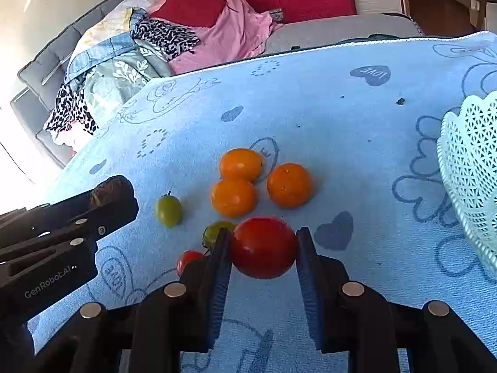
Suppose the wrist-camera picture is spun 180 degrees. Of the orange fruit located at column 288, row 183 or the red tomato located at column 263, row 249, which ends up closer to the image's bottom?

the orange fruit

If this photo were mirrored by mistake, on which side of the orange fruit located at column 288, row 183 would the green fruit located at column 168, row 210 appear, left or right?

right

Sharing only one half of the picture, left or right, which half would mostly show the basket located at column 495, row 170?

right

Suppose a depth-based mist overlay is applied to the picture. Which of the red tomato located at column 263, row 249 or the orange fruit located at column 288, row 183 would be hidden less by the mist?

the red tomato

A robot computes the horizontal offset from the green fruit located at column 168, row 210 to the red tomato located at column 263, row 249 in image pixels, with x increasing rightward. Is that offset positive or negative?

positive

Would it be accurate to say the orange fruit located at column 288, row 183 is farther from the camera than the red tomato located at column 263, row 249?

yes

